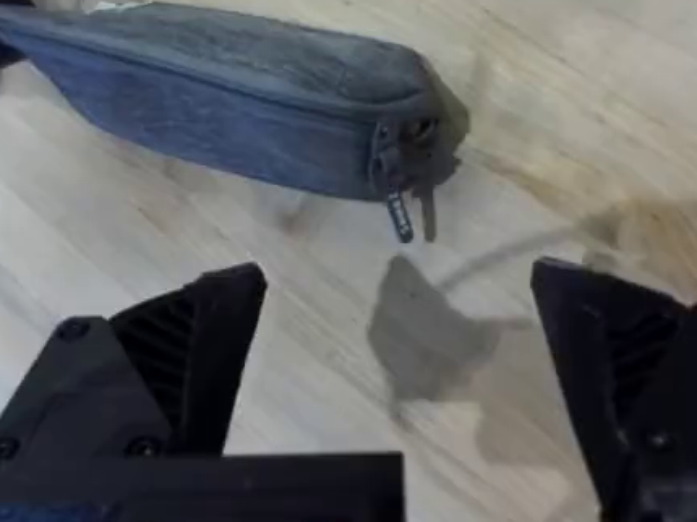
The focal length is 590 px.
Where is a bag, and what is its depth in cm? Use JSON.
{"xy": [295, 106], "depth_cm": 23.0}
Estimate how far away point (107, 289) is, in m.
0.371
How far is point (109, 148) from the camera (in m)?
0.371
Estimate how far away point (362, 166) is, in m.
0.260
